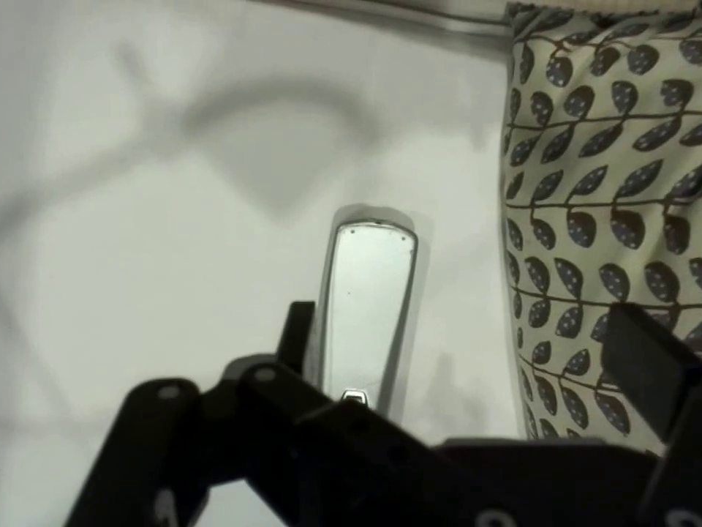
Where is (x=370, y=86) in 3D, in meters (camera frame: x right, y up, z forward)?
(0.011, 0.096, 0.292)

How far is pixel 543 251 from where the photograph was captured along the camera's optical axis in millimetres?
268

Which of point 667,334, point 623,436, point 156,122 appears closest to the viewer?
point 667,334

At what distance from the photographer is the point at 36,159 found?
0.277m

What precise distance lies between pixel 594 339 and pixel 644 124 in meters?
0.100

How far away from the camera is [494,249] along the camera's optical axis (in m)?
0.306

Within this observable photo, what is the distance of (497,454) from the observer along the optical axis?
3.66 inches

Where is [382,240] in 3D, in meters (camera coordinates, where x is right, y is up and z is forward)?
(0.017, 0.012, 0.287)

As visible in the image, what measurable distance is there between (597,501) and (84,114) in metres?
0.285

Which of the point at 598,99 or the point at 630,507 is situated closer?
the point at 630,507

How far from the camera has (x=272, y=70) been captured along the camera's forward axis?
285mm

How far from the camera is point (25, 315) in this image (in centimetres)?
28.8

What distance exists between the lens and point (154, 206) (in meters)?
0.285

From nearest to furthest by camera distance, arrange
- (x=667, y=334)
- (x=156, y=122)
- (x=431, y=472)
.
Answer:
(x=431, y=472) < (x=667, y=334) < (x=156, y=122)

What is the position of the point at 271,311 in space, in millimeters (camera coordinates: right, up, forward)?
(-44, -27, 299)

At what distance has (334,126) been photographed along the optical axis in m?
0.291

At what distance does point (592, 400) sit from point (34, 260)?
0.291 meters

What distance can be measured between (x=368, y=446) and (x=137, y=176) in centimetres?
24.0

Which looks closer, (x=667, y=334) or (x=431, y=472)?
(x=431, y=472)

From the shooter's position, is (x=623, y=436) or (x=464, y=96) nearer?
(x=623, y=436)

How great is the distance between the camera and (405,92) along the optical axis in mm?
294

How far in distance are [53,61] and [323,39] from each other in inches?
5.43

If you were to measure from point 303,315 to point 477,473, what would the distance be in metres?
0.071
